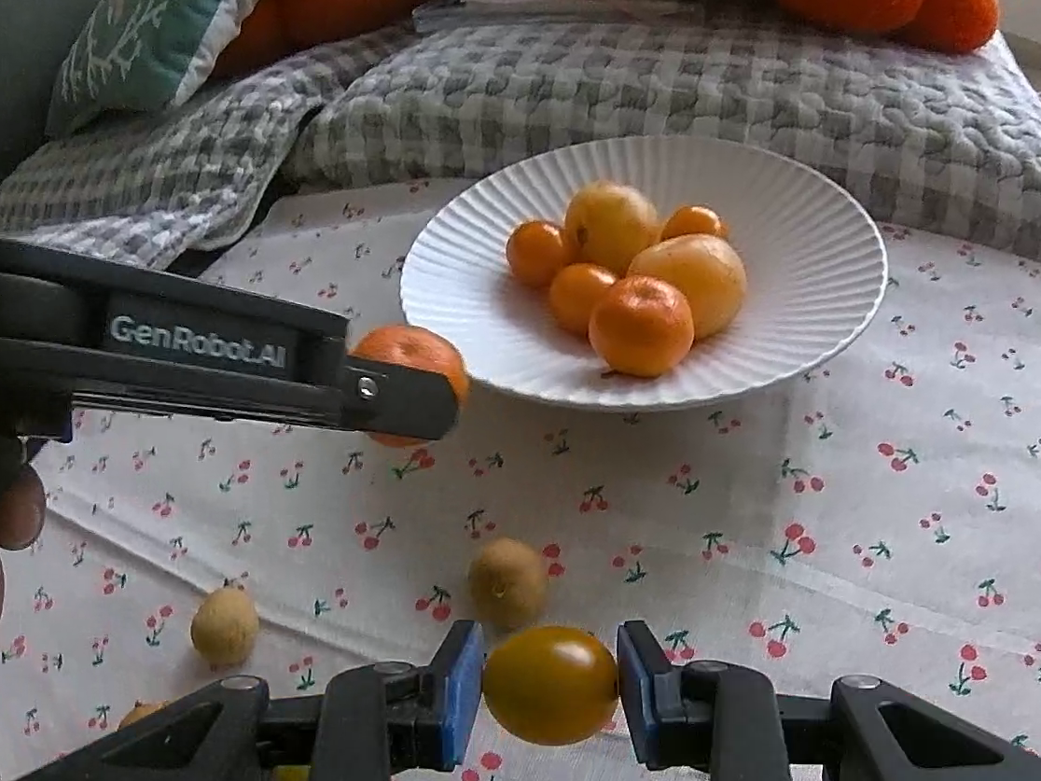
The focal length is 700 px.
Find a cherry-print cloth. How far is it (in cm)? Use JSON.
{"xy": [1028, 506], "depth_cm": 22.7}
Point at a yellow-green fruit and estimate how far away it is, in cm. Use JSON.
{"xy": [225, 628], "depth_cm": 22.3}
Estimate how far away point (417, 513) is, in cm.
26.6
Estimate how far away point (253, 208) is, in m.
0.43
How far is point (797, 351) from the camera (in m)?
0.24
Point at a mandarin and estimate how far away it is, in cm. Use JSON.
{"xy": [639, 321], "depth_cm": 23.8}
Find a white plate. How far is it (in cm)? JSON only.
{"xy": [811, 249], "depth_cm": 28.7}
